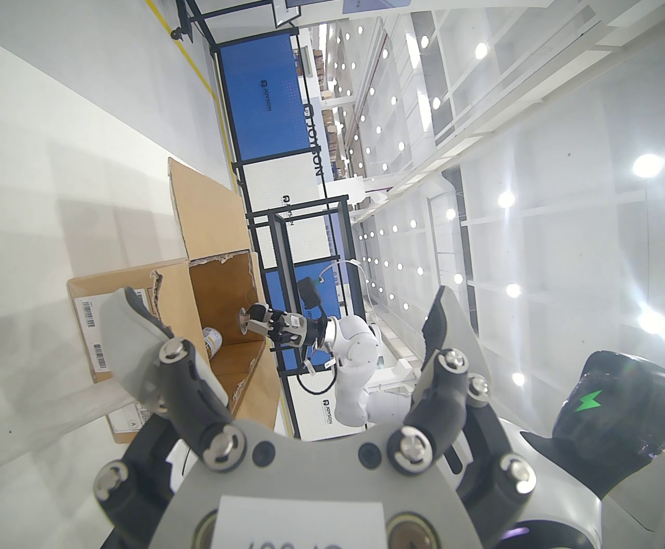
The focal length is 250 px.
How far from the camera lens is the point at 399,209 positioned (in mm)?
6502

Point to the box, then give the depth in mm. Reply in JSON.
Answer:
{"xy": [207, 248], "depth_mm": 342}

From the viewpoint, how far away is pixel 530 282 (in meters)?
3.988

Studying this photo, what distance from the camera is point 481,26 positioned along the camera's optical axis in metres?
3.311

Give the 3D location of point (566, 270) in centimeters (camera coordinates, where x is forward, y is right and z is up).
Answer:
(351.3, 372.3, 13.0)

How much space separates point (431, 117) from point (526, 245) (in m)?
3.015

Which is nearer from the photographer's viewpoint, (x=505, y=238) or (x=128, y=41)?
(x=128, y=41)

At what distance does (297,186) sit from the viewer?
10.782ft

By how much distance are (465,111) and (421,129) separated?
3.160ft

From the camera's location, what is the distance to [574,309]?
3454mm

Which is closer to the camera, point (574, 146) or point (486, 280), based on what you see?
point (574, 146)

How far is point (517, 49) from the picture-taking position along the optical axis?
9.985 feet

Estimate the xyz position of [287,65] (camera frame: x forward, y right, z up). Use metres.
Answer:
(3.105, -0.392, 2.777)

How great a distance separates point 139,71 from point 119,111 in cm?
47.8

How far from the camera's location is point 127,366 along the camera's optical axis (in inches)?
3.16

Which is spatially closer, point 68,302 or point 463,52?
point 68,302

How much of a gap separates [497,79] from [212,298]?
199.93 inches

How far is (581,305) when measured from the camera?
11.109 ft
